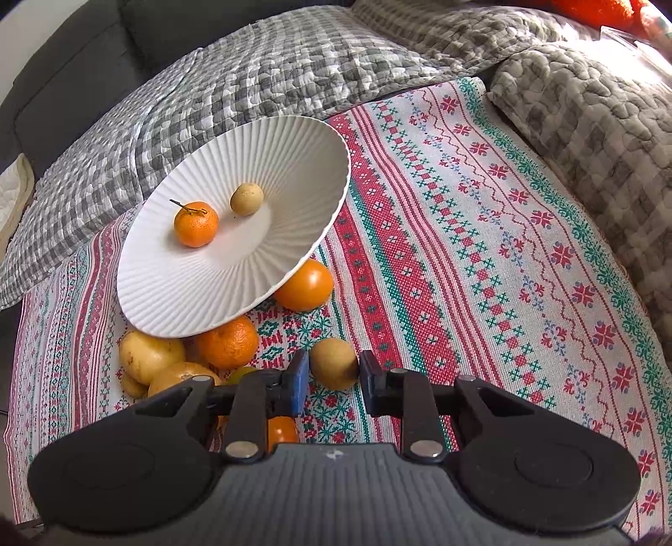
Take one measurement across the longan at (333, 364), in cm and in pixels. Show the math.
Physical size ≈ 2.5 cm
Edge pixels: (331, 338), (336, 390)
Size in pixels = sqrt((336 - 331)^2 + (390 - 338)^2) = 52 px
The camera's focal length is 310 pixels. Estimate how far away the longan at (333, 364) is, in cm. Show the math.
Distance = focal length * physical size / size in pixels = 310 * 2.5 / 52 = 14.9 cm
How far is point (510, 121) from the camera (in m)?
0.219
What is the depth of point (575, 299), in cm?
14.0
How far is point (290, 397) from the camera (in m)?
0.095
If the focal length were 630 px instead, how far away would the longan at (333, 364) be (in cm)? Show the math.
Distance = focal length * physical size / size in pixels = 630 * 2.5 / 52 = 30.3 cm
